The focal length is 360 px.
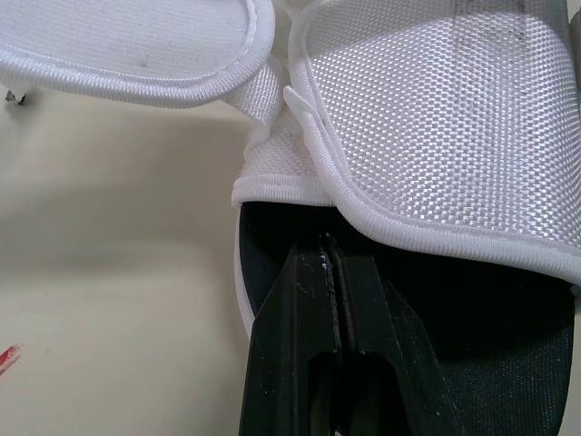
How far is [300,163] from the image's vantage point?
0.309 feet

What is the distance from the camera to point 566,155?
0.080 meters

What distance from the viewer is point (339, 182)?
0.079m

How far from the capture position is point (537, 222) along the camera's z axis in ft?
0.232

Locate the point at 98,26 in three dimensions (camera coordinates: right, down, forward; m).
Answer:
(-0.041, -0.041, 0.076)

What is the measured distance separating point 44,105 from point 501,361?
228mm

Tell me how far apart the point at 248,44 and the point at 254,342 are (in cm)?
6.9

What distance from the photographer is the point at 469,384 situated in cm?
8.0

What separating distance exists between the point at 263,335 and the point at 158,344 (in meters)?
0.075

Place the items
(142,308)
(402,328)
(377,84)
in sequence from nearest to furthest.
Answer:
(402,328) < (377,84) < (142,308)

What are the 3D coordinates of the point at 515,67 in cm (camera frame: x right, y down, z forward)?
(5.4, -3.6, 8.4)

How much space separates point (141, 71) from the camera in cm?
7.5

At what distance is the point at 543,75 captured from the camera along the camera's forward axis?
8.5 cm

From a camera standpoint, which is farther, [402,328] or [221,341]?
[221,341]

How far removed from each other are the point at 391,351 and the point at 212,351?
0.079 m

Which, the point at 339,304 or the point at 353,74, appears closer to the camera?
the point at 339,304

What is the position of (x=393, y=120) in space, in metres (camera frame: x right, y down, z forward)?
(0.023, -0.023, 0.082)

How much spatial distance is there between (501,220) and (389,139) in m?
0.028

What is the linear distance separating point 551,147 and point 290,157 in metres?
0.061

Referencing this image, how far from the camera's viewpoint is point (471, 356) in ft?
0.268

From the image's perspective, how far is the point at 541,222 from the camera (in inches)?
2.79

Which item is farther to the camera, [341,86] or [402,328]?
[341,86]

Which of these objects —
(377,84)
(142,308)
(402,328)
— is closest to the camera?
(402,328)
